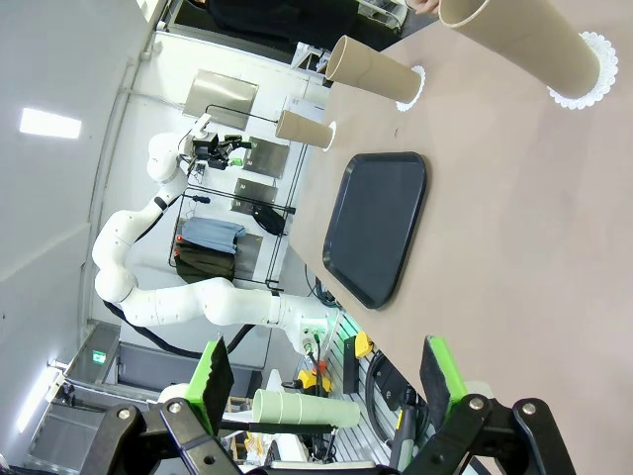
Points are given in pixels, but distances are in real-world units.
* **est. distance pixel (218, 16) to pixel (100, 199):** 2.74 m
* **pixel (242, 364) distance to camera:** 4.67 m
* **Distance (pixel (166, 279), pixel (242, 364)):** 1.54 m
